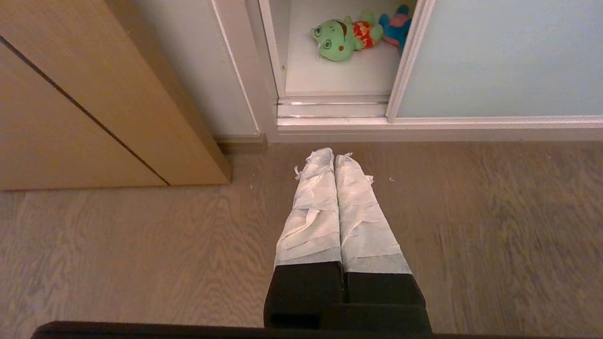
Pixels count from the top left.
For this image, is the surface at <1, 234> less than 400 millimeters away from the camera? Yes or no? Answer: No
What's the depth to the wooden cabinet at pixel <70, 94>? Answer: About 462 millimeters.
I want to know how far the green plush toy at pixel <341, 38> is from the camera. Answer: I'd estimate 787 millimeters.
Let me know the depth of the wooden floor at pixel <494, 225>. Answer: About 715 millimeters.
